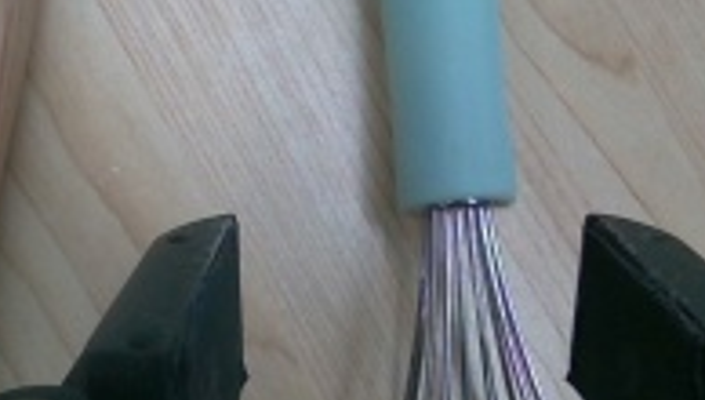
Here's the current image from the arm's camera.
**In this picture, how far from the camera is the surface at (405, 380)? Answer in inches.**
6.4 in

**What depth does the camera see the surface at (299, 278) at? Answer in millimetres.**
162 mm

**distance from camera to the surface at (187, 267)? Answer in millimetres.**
90 mm

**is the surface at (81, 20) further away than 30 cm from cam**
Nope

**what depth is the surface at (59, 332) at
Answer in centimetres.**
15.4 cm

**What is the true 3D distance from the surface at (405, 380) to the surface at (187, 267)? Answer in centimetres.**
8.4 cm

